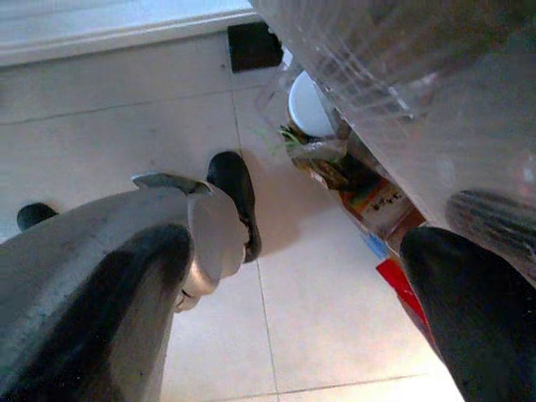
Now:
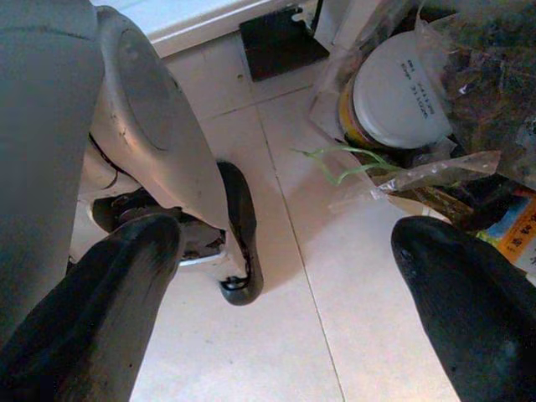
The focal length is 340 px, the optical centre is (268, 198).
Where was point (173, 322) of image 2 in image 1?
hidden
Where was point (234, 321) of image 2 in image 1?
hidden
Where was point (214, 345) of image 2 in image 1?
hidden
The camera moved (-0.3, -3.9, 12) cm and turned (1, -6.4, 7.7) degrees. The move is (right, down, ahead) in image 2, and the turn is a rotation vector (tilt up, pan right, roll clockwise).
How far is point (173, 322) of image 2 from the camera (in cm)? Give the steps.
Match in image 1: hidden, so can't triangulate
Depth: about 54.5 cm
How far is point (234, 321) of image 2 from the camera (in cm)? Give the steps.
Match in image 1: hidden, so can't triangulate
Depth: about 53.9 cm
